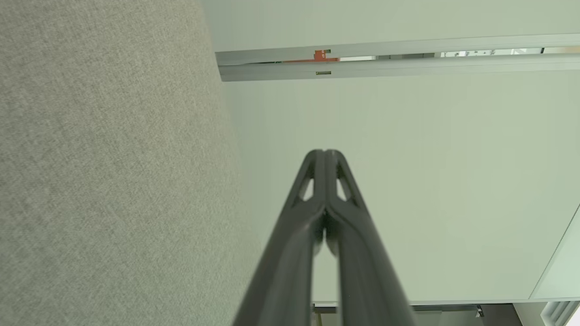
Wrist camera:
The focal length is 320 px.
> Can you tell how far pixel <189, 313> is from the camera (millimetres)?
301 millimetres
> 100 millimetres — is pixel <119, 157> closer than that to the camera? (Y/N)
N
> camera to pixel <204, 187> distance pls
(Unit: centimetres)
33.4 centimetres
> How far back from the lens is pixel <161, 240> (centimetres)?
26.0 centimetres
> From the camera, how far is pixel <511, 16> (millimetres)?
588 millimetres
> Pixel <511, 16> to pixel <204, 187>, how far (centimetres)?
67.3 centimetres
